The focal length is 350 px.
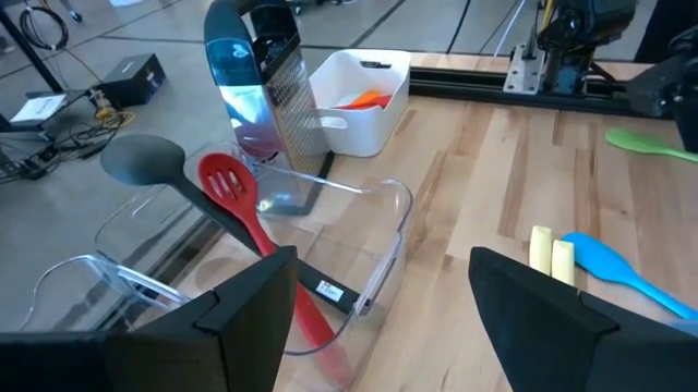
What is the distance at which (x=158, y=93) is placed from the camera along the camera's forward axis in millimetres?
2870

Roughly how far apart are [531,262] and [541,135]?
233 millimetres

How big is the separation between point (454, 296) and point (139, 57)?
3.50 m

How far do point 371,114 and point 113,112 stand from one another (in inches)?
116.10

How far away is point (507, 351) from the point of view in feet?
0.28

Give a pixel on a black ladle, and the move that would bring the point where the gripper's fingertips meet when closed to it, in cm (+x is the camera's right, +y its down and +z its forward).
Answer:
(147, 163), offset (-22.5, -5.6, 25.9)

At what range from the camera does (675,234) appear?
0.35 metres

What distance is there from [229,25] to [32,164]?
274.5 centimetres

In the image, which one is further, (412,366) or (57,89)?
(57,89)

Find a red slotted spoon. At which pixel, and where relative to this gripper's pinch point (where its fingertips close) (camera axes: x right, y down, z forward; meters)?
(235, 196), offset (-0.135, -0.022, 0.266)

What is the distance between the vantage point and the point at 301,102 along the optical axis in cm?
42.3

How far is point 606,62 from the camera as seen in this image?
1.983 feet

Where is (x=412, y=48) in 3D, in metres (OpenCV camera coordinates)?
(0.486, -1.210, 2.820)

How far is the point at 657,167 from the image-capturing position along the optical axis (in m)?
0.42

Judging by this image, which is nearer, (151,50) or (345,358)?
(345,358)

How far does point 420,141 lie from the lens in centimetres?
52.5

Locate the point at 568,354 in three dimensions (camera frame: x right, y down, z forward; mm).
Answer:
(40, 29, 65)

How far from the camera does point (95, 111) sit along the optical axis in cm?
276.8

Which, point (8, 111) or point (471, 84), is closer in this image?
point (471, 84)
